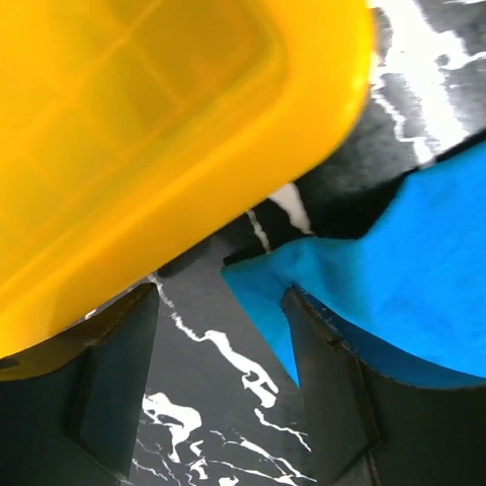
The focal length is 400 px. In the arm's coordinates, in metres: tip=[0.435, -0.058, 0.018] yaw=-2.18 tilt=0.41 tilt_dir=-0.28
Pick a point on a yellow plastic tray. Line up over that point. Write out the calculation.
Yellow plastic tray: at (85, 137)
Where the gripper would land: (225, 287)
Error right in the image ≈ -0.047 m
Error up in the image ≈ 0.057 m
Image right, in the arm's axes = (cos(yaw), sin(yaw)) = (cos(-2.18), sin(-2.18)) = (-0.572, -0.820)
Image up, in the arm's axes = (-sin(yaw), cos(yaw)) = (0.820, -0.572)
Move = error right · image right + error up · image up = -0.047 · (-0.572, -0.820) + 0.057 · (0.820, -0.572) = (0.074, 0.006) m
Target = tip + move = (0.435, -0.058) + (0.074, 0.006) = (0.509, -0.052) m
Distance to move = √(0.074² + 0.006²) = 0.074 m
Lined up before moving (within 0.02 m)? 0.074 ≥ 0.02, so no
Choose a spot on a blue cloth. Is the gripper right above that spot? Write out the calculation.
Blue cloth: at (447, 278)
Where the gripper would land: (225, 287)
Error right in the image ≈ 0.079 m
Error up in the image ≈ 0.015 m
Image right, in the arm's axes = (cos(yaw), sin(yaw)) = (cos(-2.18), sin(-2.18)) = (-0.572, -0.820)
Image up, in the arm's axes = (-sin(yaw), cos(yaw)) = (0.820, -0.572)
Move = error right · image right + error up · image up = 0.079 · (-0.572, -0.820) + 0.015 · (0.820, -0.572) = (-0.033, -0.073) m
Target = tip + move = (0.435, -0.058) + (-0.033, -0.073) = (0.402, -0.131) m
Distance to move = √((-0.033)² + (-0.073)²) = 0.080 m
Lined up (within 0.02 m)? 0.080 ≥ 0.02, so no
